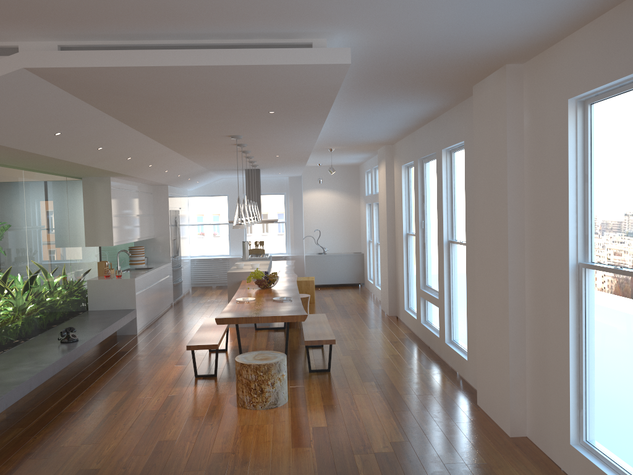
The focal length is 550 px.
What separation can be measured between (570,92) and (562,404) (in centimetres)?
194

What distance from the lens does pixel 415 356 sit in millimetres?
6305

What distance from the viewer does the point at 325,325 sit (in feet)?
20.8

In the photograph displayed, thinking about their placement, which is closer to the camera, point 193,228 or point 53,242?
point 53,242

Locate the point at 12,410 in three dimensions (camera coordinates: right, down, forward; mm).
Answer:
(-2693, 1528, 4850)

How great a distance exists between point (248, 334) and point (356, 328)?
1.55 m

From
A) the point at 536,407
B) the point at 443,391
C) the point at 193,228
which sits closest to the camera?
the point at 536,407

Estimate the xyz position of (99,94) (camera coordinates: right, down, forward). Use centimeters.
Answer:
(-146, -96, 369)

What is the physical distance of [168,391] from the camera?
5307mm

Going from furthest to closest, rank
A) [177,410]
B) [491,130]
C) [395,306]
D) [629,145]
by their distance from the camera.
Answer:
[395,306] → [177,410] → [491,130] → [629,145]

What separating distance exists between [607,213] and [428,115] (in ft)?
10.3

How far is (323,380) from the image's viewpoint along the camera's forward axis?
5503 mm

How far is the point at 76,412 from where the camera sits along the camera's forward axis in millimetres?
4802

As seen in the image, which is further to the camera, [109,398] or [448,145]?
[448,145]

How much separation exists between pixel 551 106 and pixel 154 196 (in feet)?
26.7

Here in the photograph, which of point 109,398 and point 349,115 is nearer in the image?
point 109,398

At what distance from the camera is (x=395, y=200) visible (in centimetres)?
852

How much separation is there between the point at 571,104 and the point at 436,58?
0.92m

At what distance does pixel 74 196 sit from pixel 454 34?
234 inches

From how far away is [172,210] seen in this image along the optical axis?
10.5 metres

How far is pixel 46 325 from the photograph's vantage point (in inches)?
256

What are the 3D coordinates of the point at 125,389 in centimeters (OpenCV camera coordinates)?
(-189, 150, 540)

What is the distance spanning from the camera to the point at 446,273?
604 cm
